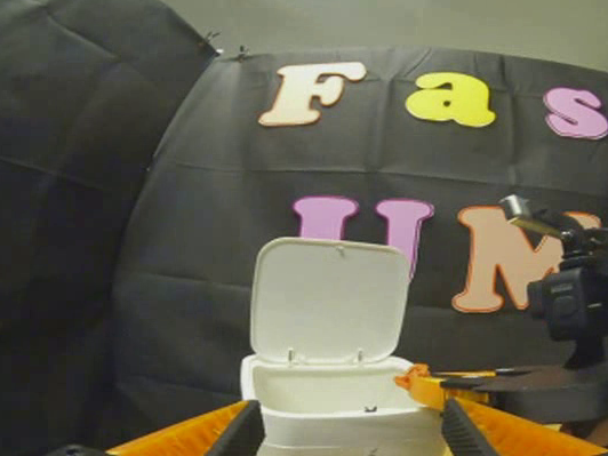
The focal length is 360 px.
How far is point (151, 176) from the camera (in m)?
0.881
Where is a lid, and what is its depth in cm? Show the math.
Location: (330, 285)
Edges: (252, 297), (405, 308)
Span in the image = √((405 - 252)² + (308 - 297)²) = 153 px
Real span ≈ 19.4 cm
Distance = focal length × real span / span in the image = 360 × 19.4 / 153 = 45.6 cm
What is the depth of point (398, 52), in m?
1.004
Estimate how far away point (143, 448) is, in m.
0.087
